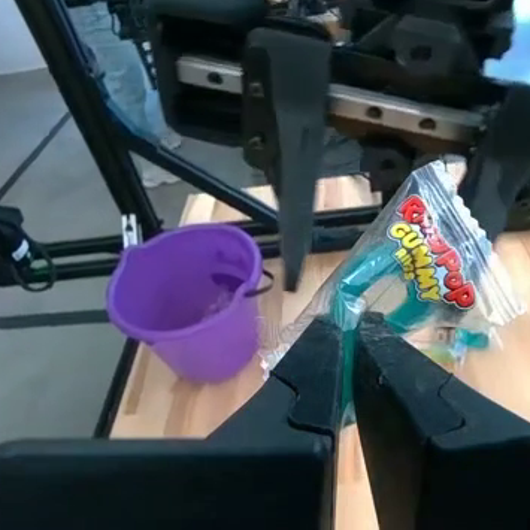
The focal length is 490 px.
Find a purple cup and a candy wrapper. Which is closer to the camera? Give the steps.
Purple cup: pixel (181, 299), depth ~ 60.1 cm
Candy wrapper: pixel (420, 273), depth ~ 10.1 cm
Comparison: 10.1 < 60.1
Closer to the camera: candy wrapper
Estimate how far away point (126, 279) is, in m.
0.529
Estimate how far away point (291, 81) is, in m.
0.150
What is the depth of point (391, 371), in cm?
7.6
